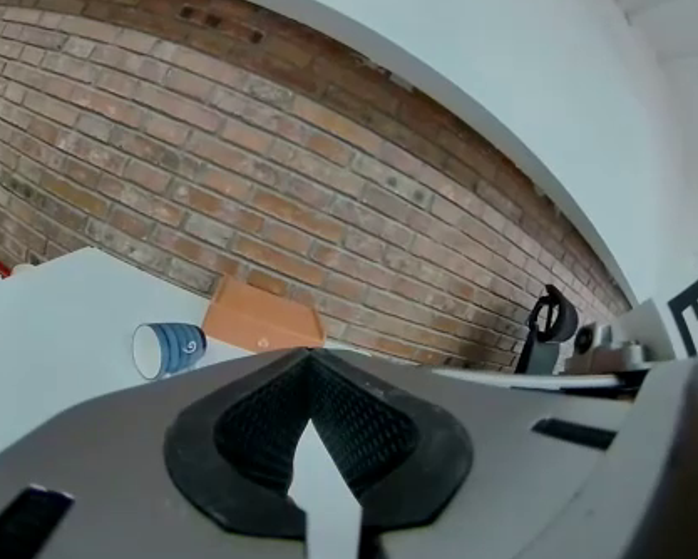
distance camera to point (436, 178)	62.3 cm
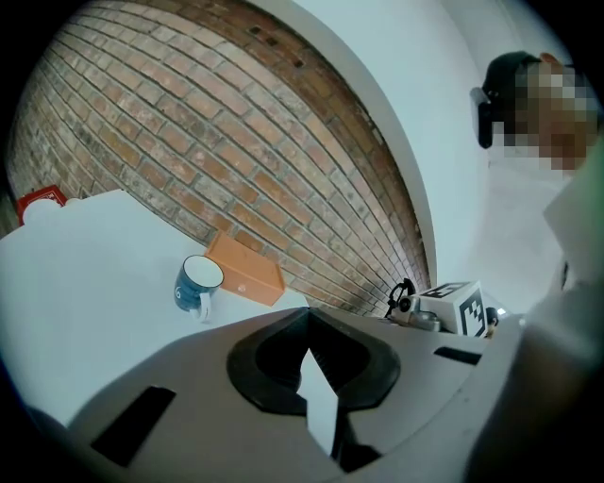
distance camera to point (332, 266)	61.1 cm
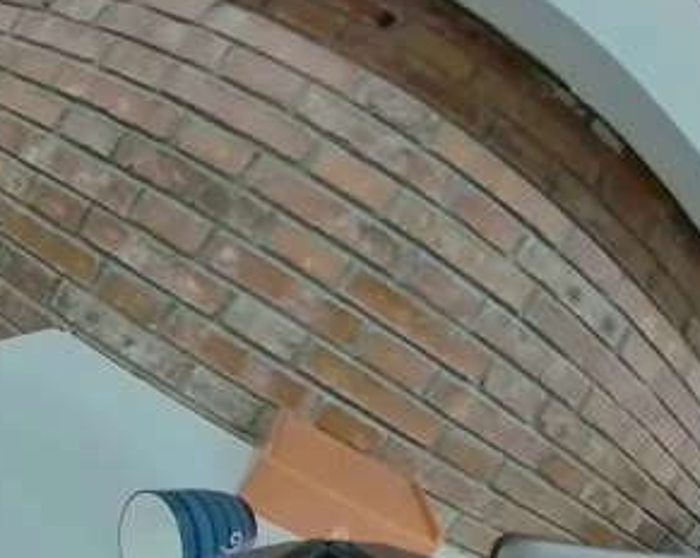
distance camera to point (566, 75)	45.3 cm
